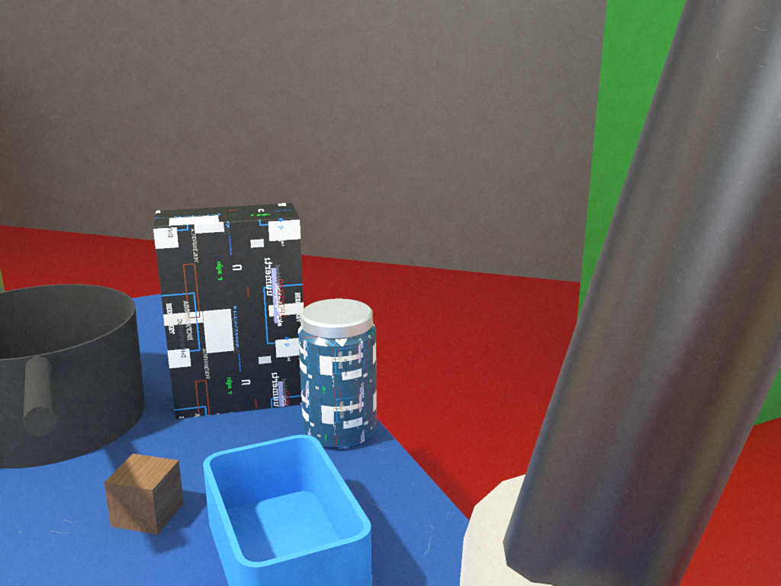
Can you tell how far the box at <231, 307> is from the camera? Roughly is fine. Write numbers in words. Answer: seven hundred eighty-four millimetres
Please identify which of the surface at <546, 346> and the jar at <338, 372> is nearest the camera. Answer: the jar at <338, 372>
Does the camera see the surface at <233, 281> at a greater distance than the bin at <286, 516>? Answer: yes
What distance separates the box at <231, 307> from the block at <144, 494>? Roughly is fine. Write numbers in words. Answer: two hundred twenty-two millimetres
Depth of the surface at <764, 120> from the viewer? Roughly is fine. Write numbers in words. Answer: one hundred eighty-eight millimetres
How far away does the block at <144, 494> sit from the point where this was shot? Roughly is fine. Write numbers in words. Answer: six hundred twenty-five millimetres
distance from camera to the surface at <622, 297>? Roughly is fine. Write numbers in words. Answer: two hundred twenty-one millimetres
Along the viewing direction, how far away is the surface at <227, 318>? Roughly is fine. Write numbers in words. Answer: seven hundred eighty-seven millimetres
